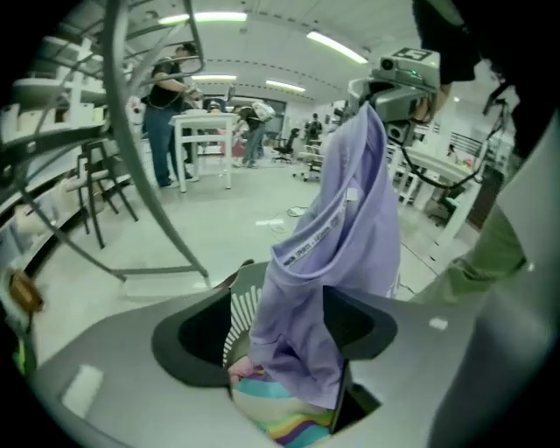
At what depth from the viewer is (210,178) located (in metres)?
1.71

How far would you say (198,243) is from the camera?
2.156 feet

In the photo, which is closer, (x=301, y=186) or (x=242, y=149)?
(x=301, y=186)

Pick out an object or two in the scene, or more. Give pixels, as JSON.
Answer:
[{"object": "rainbow-striped cloth", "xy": [275, 424]}, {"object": "white tape", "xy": [319, 234]}, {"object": "laundry basket", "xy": [236, 316]}, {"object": "purple garment", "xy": [351, 218]}]

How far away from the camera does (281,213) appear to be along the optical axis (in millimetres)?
1042

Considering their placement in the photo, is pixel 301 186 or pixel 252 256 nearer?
pixel 252 256

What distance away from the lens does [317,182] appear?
216.1 cm

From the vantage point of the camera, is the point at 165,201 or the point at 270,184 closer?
the point at 165,201

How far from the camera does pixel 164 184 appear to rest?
1282mm

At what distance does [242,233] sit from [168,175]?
1.40 metres

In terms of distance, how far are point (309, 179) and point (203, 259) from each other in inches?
82.72

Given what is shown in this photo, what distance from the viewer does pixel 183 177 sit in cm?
116.3

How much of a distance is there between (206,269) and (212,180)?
148.5 cm

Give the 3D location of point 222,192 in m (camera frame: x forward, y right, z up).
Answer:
(1.322, -0.601, 0.340)

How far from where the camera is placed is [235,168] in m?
2.49

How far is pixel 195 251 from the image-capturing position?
60.8 centimetres

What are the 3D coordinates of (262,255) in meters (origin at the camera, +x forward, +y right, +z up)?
(0.648, -0.087, -0.159)

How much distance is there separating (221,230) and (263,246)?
294mm
